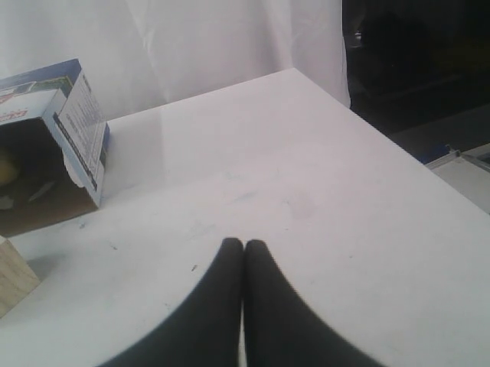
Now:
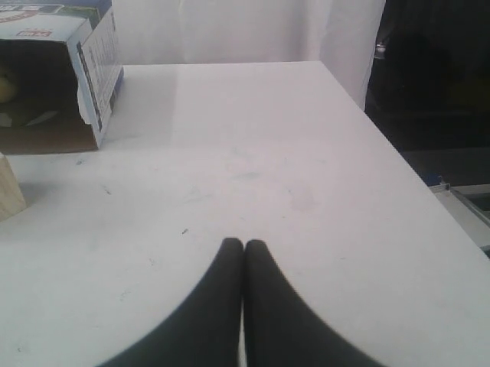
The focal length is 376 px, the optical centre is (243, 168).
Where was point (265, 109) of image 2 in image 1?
[250, 128]
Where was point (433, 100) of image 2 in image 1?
[421, 73]
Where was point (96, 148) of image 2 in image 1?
[96, 208]
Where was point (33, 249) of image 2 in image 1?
[52, 322]
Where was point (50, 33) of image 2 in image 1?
[26, 112]
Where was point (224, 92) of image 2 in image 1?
[208, 122]
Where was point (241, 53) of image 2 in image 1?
[217, 80]
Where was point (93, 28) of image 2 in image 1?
[67, 96]
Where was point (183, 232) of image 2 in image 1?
[192, 269]
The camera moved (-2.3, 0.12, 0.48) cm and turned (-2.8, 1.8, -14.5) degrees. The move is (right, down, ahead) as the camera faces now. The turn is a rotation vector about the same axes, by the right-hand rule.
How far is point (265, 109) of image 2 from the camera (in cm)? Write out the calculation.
In image 1: (250, 128)
Lens distortion: small
With the camera's turn undone = (250, 128) rotated by (2.8, -1.8, 14.5) degrees = (250, 111)
Disparity in x = 250 - 265 = -15 px
Pixels from centre = 250 - 243 = 7 px
Depth = (focal length * move right - pixels from centre * move ahead) / disparity = (376 * (-2.3) - 7 * 0.48) / (-15) = (-864.8 - 3.36) / (-15) = -868.16 / (-15) = 57.9 cm
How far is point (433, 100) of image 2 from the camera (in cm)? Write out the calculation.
In image 1: (421, 73)
Lens distortion: small
With the camera's turn undone = (421, 73) rotated by (2.8, -1.8, 14.5) degrees = (429, 101)
Disparity in x = 429 - 433 = -4 px, too small to triangulate
Depth by eye ~ 207.9 cm
